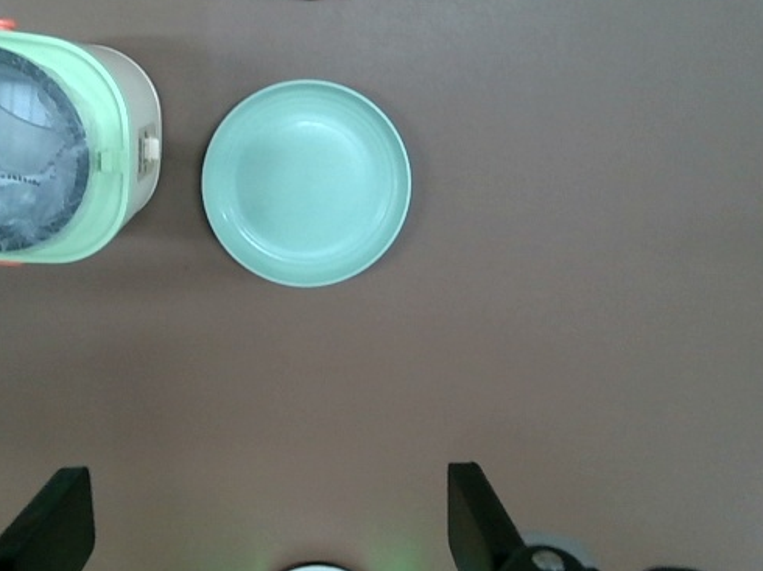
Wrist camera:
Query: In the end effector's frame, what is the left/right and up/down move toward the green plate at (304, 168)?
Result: Left 0.2 cm, then up 7.8 cm
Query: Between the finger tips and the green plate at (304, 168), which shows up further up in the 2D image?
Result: The green plate at (304, 168)
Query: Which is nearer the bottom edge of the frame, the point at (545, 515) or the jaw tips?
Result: The point at (545, 515)
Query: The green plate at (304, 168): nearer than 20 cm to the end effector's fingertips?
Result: Nope
